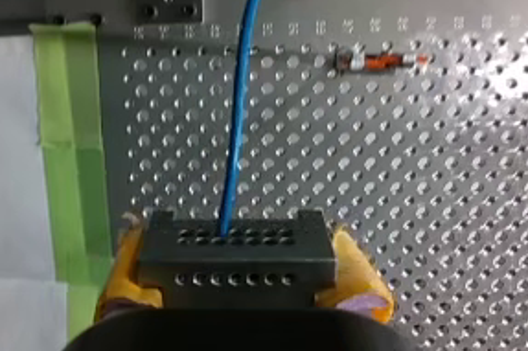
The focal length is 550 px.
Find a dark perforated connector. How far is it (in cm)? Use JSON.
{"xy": [236, 243], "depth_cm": 12.5}
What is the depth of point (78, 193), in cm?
46.1
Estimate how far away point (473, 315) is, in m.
0.451
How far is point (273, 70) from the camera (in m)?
0.427
